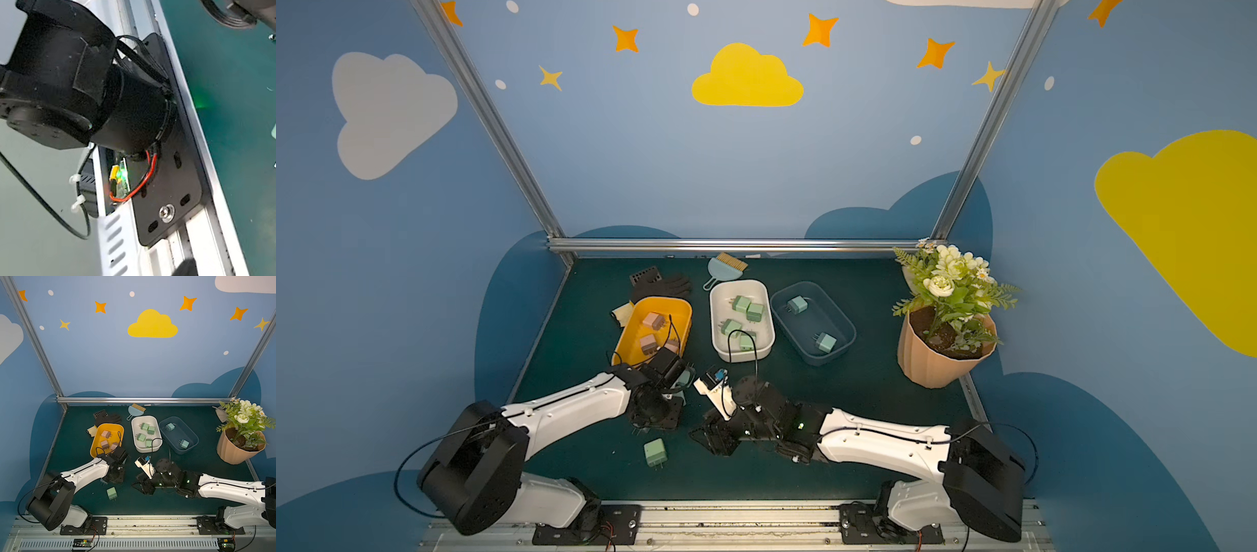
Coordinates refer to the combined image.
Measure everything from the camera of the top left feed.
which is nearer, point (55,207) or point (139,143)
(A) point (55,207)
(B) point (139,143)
(B) point (139,143)
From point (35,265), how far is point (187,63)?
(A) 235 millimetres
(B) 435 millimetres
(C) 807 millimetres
(A) 235 millimetres
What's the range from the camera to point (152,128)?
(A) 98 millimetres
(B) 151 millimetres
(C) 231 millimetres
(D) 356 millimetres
(D) 356 millimetres
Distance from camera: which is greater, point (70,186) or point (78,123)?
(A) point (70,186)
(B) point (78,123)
(A) point (70,186)
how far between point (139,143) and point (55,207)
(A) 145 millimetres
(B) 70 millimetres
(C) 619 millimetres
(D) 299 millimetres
(A) 145 millimetres
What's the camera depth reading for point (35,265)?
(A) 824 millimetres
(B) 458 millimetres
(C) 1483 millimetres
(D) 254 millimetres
(B) 458 millimetres
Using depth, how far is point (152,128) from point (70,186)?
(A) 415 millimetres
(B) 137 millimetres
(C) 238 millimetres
(B) 137 millimetres
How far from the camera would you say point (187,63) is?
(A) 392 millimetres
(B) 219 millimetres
(A) 392 millimetres
